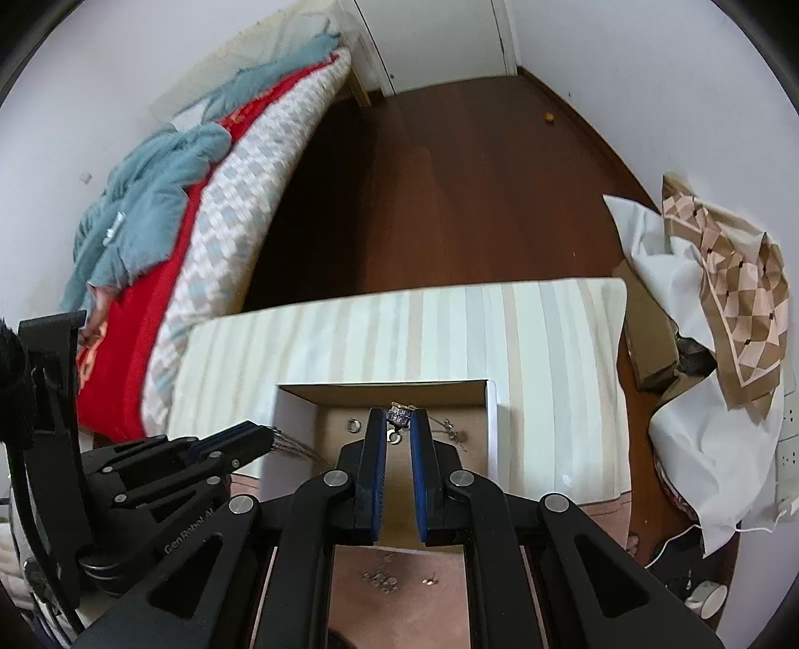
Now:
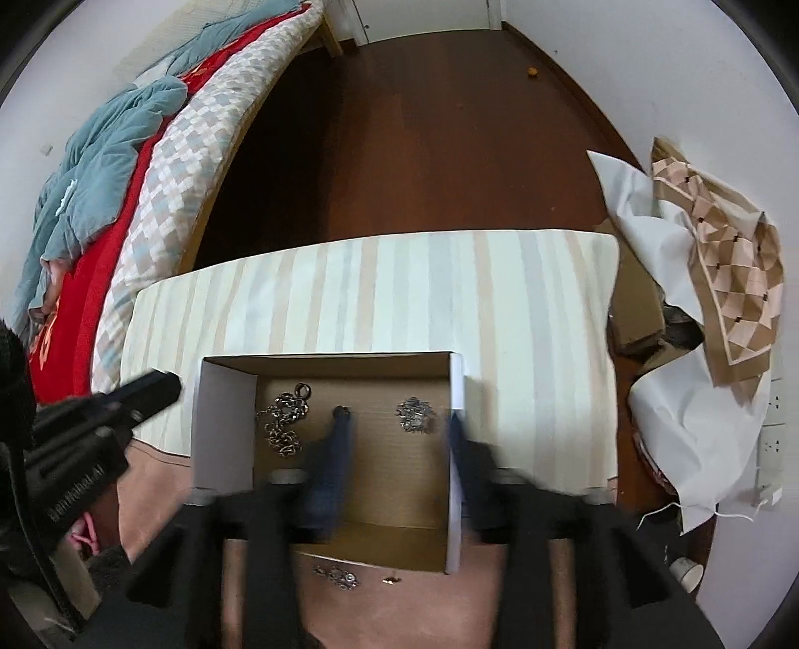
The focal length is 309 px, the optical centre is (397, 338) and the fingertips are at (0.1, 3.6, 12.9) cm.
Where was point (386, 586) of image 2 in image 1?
[425, 588]
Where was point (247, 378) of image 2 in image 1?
[309, 406]
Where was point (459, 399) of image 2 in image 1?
[493, 423]
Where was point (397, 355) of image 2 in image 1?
[442, 384]
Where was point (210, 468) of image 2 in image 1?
[275, 488]
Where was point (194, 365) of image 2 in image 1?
[255, 394]
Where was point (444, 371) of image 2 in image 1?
[481, 399]
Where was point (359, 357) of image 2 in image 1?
[410, 386]
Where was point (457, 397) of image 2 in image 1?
[492, 421]
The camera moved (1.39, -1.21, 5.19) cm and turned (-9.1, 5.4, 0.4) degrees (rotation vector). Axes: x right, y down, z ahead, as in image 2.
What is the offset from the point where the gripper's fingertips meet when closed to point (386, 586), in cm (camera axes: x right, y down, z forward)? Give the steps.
Same point in image 1: (425, 588)
Lens distortion: noticeable, but triangulation still works here
Corrected for the turn = (425, 588) rotated by (9.1, -5.4, -0.4) degrees = (396, 515)
Shift in y = 515 − 586 = -71 px
Pixels from centre = 515 − 338 = 177 px
Depth = (focal length × move down − pixels from centre × move ahead) ÷ shift = (309 × (-1.21) − 177 × 5.19) ÷ (-71) = (-373.89 − 918.63) ÷ (-71) = -1292.52 ÷ (-71) = 18.2 cm
Right of the camera ≈ -0.9 cm
Down from the camera ≈ 19.3 cm
From the fingertips = (right, down, depth) − fingertips = (-0.9, 19.3, 18.2) − (0.1, 3.6, 12.9) = (-1.0, 15.7, 5.3) cm
Between the fingers? no
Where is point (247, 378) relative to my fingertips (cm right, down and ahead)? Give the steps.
Same point in image 1: (309, 406)
Lens distortion: too large to triangulate
Estimated depth ≈ 24.0 cm
Right of the camera ≈ -12.8 cm
Down from the camera ≈ 3.4 cm
From the fingertips = (right, down, depth) − fingertips = (-12.8, 3.4, 24.0) − (0.1, 3.6, 12.9) = (-12.9, -0.2, 11.1) cm
Between the fingers? no
